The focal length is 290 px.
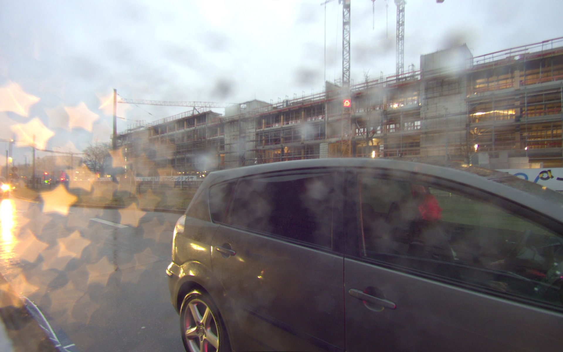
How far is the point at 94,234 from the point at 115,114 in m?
23.1

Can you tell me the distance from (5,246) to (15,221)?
5.15 meters

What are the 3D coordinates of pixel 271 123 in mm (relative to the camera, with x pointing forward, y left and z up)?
(69686, 1432, 11960)

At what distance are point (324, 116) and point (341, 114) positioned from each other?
7.04 metres

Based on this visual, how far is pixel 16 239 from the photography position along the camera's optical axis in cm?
733

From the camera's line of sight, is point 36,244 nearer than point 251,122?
Yes

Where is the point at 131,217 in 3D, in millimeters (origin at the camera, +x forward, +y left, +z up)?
(10809, 5375, -1540)

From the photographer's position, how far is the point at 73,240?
23.4ft

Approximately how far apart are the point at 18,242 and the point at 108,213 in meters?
5.83

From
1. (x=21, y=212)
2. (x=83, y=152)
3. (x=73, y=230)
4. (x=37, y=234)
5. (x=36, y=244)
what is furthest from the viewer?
(x=83, y=152)

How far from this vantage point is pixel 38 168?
165 feet

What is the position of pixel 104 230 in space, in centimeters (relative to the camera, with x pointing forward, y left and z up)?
(846, 498, -156)

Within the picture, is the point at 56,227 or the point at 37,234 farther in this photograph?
the point at 56,227

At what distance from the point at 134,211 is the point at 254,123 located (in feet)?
178

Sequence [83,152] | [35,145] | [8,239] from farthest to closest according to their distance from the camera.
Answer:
[35,145] > [83,152] > [8,239]

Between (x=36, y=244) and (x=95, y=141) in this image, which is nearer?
(x=36, y=244)

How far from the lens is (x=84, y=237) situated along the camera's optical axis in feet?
24.1

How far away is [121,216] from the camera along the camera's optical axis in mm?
11635

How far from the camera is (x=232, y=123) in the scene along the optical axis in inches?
2788

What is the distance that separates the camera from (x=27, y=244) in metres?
6.71

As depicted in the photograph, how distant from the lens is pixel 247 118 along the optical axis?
65595 mm

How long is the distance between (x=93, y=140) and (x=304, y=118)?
3688 cm

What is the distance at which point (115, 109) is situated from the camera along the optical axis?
27.2 metres
